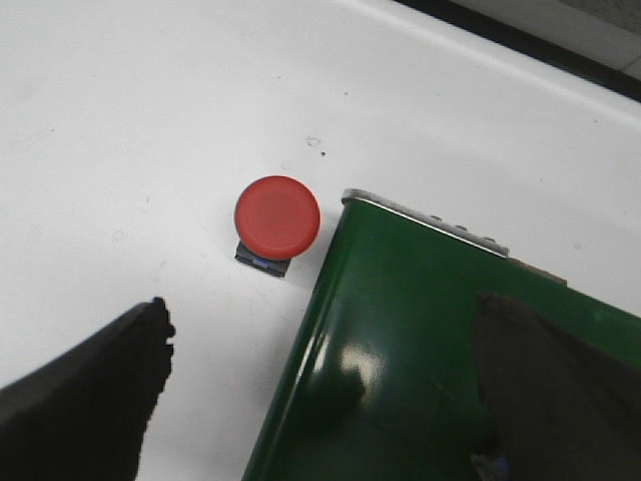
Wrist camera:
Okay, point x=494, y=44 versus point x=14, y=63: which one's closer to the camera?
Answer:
point x=14, y=63
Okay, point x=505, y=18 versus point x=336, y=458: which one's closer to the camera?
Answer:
point x=336, y=458
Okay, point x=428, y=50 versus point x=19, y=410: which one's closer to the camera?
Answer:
point x=19, y=410
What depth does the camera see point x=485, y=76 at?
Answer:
~13 inches
